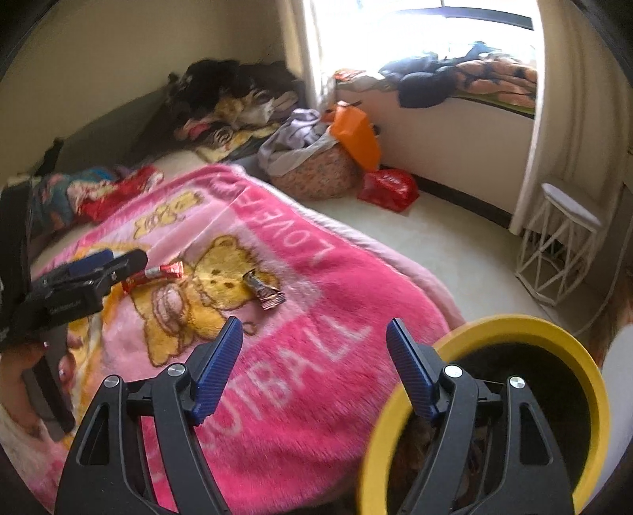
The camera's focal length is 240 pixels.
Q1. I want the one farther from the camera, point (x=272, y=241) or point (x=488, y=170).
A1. point (x=488, y=170)

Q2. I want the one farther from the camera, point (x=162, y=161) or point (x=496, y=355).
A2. point (x=162, y=161)

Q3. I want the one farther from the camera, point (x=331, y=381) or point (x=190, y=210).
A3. point (x=190, y=210)

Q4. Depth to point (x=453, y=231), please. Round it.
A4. 1.11 m

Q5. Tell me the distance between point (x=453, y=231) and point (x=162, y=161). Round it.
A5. 1.84 m

